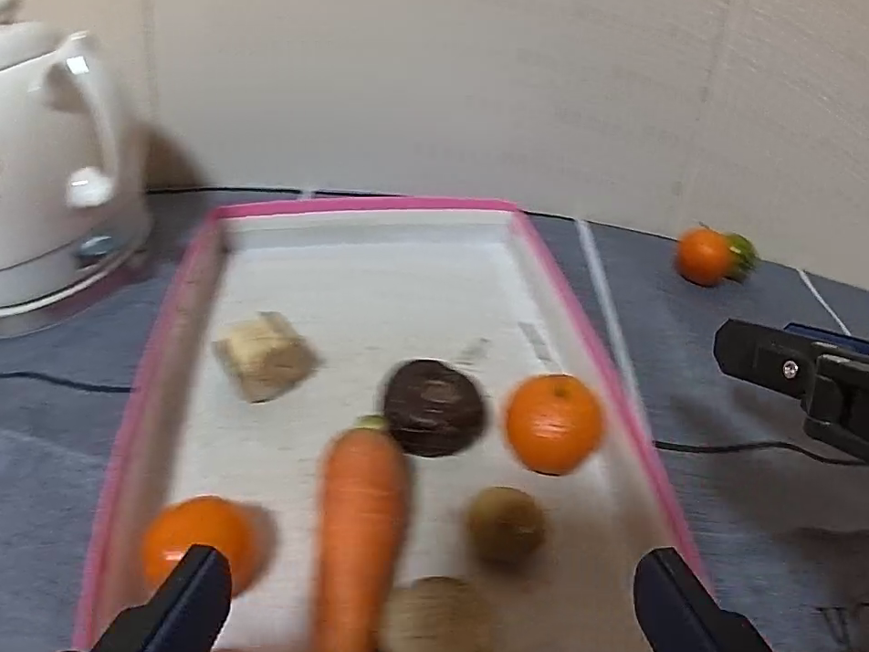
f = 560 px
> If someone said the white kettle is to the right of the small orange at pixel x=555, y=418 in this photo, would they be right?
No.
> Counting sideways only, which of the small orange at pixel x=555, y=418 or the white kettle sits farther from the right side of the frame?
The white kettle.
